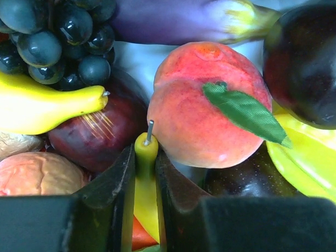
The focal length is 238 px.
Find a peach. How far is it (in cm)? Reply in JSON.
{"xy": [208, 104], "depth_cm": 11.1}
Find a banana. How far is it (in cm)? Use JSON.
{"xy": [14, 98], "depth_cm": 12.2}
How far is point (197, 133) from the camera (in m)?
0.11
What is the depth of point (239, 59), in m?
0.12
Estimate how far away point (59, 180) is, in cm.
14.0
